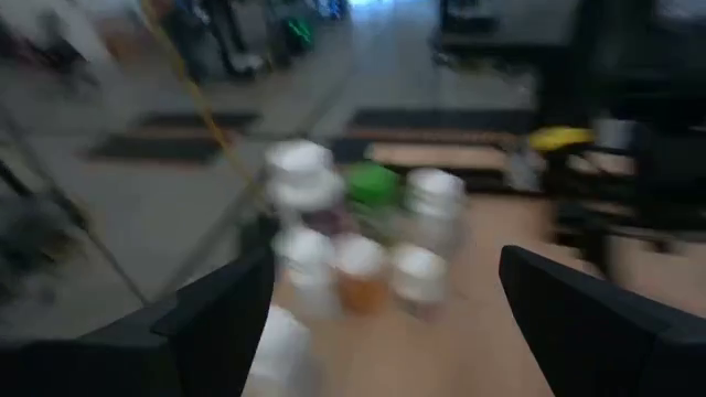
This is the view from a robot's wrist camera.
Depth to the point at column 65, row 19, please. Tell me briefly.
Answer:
Maybe 4.14 meters.
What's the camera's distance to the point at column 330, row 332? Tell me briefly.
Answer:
Approximately 0.34 meters.
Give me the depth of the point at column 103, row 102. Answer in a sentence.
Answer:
I'd say 4.12 meters.
